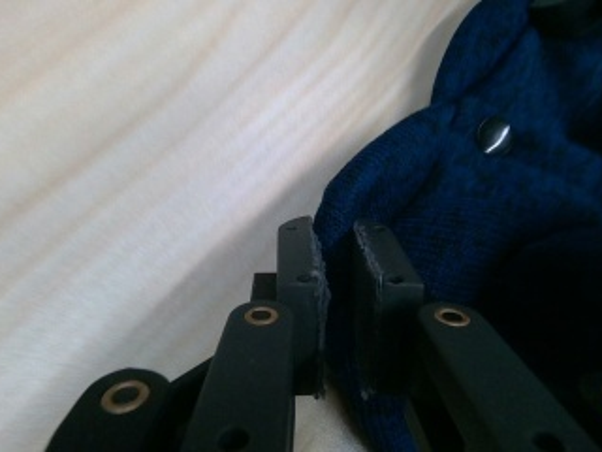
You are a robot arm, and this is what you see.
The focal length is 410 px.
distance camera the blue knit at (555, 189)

12.4cm

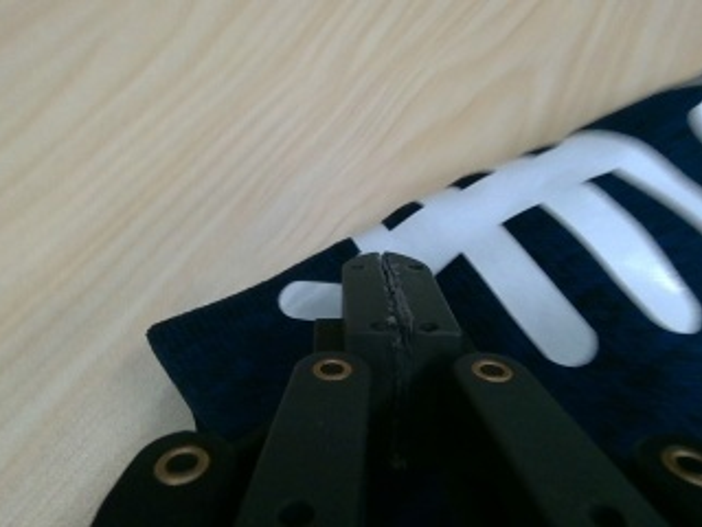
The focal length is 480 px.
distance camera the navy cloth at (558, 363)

11.7cm

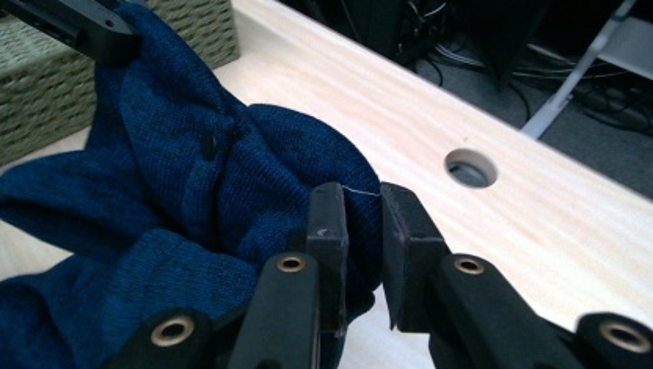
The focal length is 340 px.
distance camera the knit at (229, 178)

11.5cm

